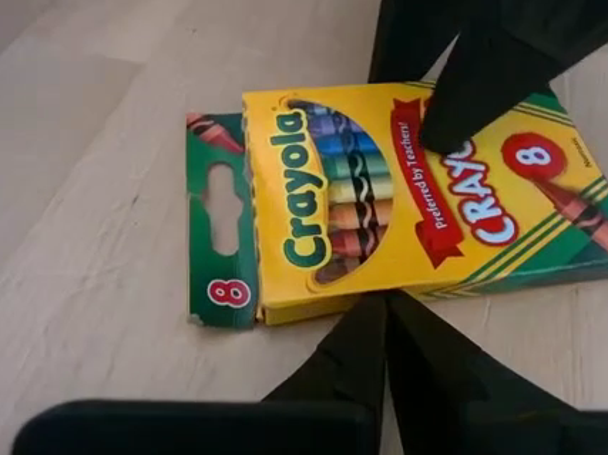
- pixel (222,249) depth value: 12 centimetres.
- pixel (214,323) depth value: 11 centimetres.
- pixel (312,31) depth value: 18 centimetres.
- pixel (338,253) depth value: 11 centimetres.
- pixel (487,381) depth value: 6 centimetres.
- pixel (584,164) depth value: 12 centimetres.
